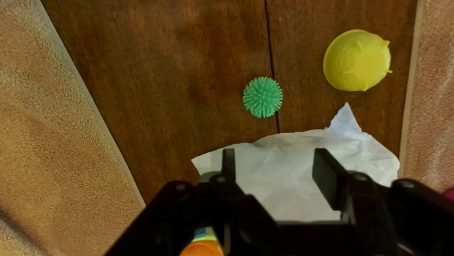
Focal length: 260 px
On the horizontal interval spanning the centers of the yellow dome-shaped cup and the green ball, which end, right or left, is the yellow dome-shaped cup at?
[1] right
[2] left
[1]

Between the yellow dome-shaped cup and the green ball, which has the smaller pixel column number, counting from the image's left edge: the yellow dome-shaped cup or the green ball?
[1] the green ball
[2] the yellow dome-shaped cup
[1]

